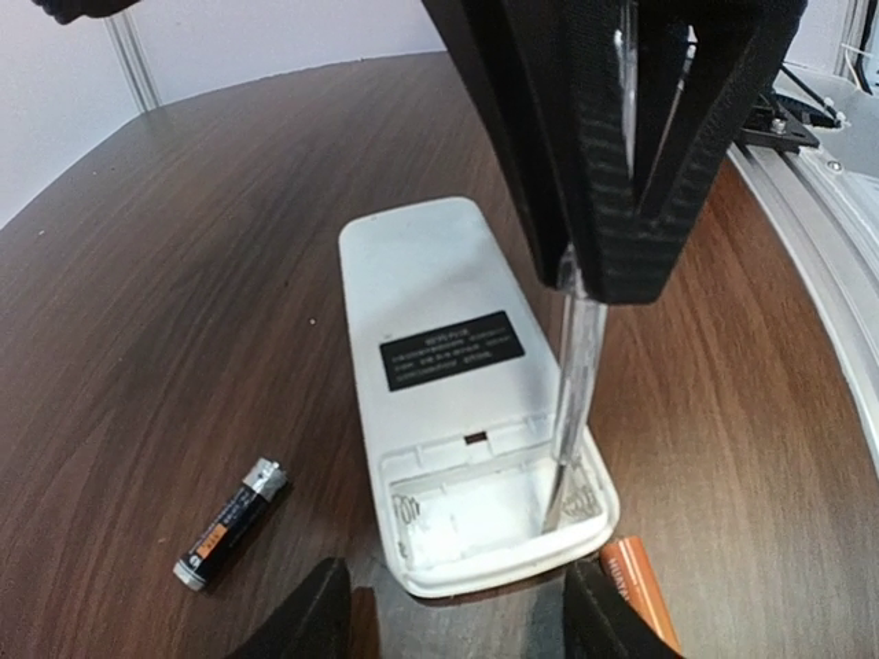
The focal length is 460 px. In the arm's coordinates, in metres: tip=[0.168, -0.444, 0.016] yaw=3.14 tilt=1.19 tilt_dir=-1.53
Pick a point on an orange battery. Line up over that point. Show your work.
Orange battery: pixel (624, 559)
Going straight down, the gripper lands at: (455, 581)
Offset right in the image ≈ 0.038 m
Offset up in the image ≈ 0.002 m
Image right, in the arm's axes = (cos(yaw), sin(yaw)) = (cos(3.14), sin(3.14)) = (-1.000, 0.002)
Image up, in the arm's axes = (-sin(yaw), cos(yaw)) = (-0.002, -1.000)
Move = offset right × image right + offset up × image up = 0.038 × (-1.000, 0.002) + 0.002 × (-0.002, -1.000) = (-0.038, -0.002) m
New position = tip + move = (0.168, -0.444) + (-0.038, -0.002) = (0.130, -0.446) m
Length of the move = √((-0.038)² + (-0.002)²) = 0.038 m
Lined up already (within 0.02 m)? 0.038 ≥ 0.02, so no
